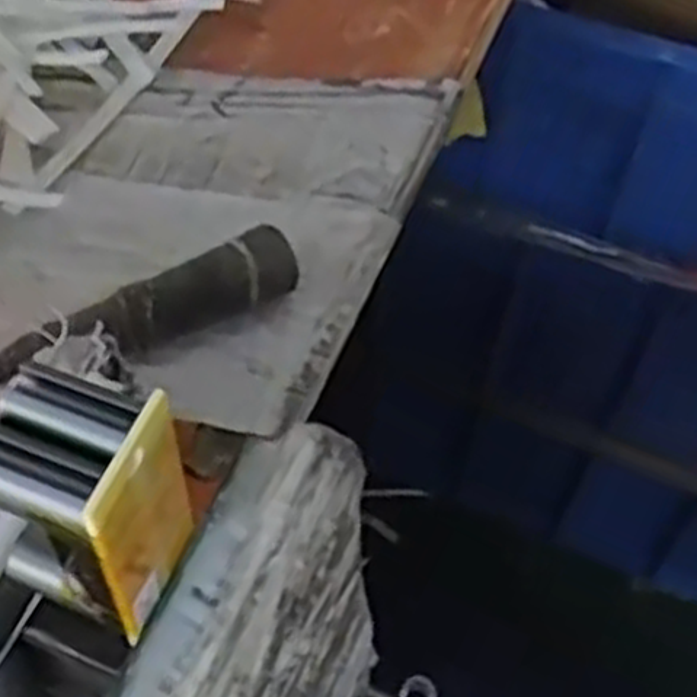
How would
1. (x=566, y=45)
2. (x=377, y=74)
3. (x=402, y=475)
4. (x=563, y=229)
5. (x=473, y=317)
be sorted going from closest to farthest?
(x=377, y=74) < (x=566, y=45) < (x=563, y=229) < (x=473, y=317) < (x=402, y=475)

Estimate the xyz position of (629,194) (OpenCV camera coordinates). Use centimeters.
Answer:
(20.4, -11.2, 83.5)

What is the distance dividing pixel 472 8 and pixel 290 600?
0.42m

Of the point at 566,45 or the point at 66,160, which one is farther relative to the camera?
the point at 566,45

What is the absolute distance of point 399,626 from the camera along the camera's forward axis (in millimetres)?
1278

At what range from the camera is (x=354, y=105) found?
21.47 inches

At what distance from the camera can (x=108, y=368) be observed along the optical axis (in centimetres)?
29.7

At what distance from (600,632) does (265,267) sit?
0.95 metres

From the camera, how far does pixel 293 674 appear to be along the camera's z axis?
0.855 feet

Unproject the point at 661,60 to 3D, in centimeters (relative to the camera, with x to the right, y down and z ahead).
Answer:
(19.9, -18.4, 73.4)

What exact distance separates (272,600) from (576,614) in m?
1.09

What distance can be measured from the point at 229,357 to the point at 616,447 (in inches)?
27.76

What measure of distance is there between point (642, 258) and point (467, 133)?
0.16 meters

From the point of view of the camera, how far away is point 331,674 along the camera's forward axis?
0.27 meters

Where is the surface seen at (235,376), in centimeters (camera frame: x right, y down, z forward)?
(-4.6, 1.1, 45.0)

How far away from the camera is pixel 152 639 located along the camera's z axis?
0.25 metres

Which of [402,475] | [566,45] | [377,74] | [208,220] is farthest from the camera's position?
[402,475]

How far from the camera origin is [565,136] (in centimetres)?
81.9

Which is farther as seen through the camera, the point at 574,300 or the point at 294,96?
the point at 574,300

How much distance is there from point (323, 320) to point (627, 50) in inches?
14.74

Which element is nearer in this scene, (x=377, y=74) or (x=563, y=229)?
(x=377, y=74)

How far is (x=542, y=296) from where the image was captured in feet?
3.15

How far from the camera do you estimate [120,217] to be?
0.50m
